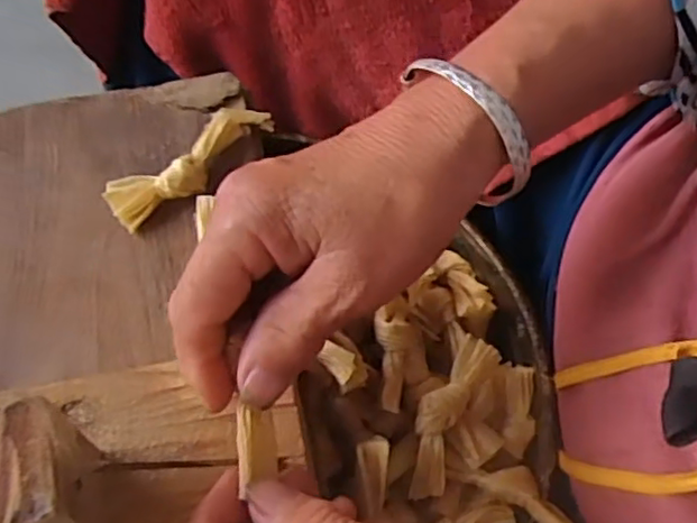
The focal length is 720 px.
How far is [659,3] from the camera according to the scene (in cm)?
26.8

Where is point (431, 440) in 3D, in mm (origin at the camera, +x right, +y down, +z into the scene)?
(40, 85, 344)

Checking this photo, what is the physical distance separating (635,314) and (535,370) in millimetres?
73

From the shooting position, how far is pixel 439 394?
34.5 cm

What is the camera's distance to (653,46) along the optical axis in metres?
0.284

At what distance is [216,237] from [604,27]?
159mm

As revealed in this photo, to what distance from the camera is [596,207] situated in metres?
0.369

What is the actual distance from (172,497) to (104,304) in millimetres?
100

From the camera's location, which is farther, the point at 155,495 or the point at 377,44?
the point at 377,44

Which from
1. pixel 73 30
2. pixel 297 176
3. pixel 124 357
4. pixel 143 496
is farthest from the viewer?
pixel 73 30

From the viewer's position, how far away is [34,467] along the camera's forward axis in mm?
198

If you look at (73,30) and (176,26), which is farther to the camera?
(73,30)

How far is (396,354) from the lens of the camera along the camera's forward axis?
35.3 cm

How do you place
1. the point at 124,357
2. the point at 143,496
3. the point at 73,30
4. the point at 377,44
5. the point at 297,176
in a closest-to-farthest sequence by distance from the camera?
the point at 297,176, the point at 143,496, the point at 124,357, the point at 377,44, the point at 73,30

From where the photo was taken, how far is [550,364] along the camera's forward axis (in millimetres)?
354

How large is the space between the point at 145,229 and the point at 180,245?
0.76 inches

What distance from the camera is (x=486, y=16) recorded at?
0.371m

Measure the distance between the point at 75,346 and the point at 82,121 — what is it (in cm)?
12.1

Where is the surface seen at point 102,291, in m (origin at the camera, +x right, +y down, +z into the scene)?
(-0.117, 0.014, 0.343)

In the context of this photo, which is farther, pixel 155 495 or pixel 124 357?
pixel 124 357

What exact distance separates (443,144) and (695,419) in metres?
0.128

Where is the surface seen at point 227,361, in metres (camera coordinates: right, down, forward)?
(-0.043, 0.036, 0.259)

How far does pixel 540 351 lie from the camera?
1.181 feet
